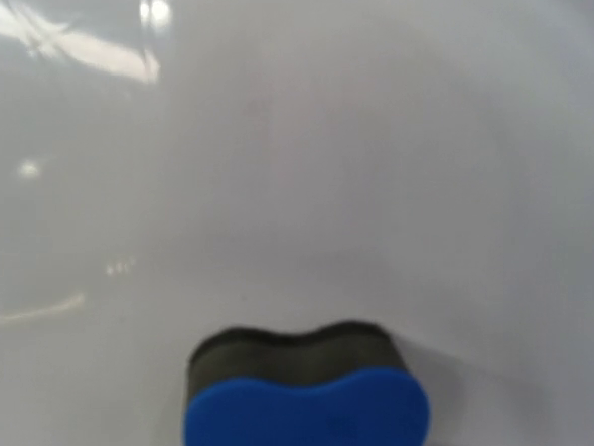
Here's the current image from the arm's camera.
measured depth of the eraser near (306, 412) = 3 inches.
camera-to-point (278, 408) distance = 3 inches.
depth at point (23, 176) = 4 inches.
